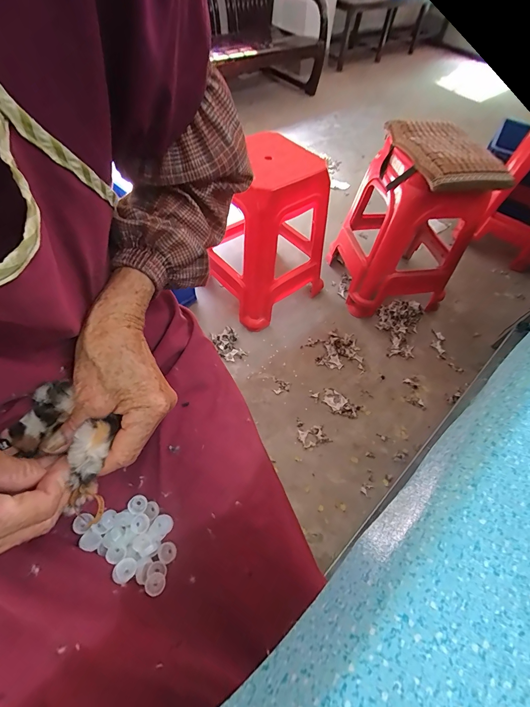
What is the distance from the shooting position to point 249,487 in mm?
296

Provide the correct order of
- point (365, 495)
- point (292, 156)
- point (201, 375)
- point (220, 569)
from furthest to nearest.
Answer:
point (292, 156) > point (365, 495) > point (201, 375) > point (220, 569)

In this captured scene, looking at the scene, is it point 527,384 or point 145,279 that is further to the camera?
point 145,279

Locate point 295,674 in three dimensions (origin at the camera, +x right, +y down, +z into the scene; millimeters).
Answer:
(12, 128, 125)

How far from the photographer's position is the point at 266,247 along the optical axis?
0.939 meters

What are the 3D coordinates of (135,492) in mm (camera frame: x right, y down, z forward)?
(-123, 133, 298)

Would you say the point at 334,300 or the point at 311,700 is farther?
the point at 334,300

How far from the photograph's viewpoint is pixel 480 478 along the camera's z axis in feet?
0.525

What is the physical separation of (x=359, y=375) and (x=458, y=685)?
1.023 meters

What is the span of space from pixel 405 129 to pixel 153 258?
1200 mm

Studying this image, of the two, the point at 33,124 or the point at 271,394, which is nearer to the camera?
the point at 33,124

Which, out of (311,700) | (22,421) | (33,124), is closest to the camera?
(311,700)

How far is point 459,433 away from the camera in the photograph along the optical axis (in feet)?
0.630

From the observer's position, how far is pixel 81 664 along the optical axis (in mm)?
217

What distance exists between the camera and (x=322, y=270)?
54.13 inches

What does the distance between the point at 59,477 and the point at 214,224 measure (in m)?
0.259

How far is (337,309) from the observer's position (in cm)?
127.3

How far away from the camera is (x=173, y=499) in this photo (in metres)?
0.291

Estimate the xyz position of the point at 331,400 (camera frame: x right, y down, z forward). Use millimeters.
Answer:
(219, 154, 1026)

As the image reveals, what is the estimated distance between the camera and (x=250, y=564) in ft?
0.874

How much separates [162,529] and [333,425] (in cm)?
76.0

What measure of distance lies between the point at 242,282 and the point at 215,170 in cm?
80.8

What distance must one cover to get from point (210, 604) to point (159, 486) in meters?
0.106
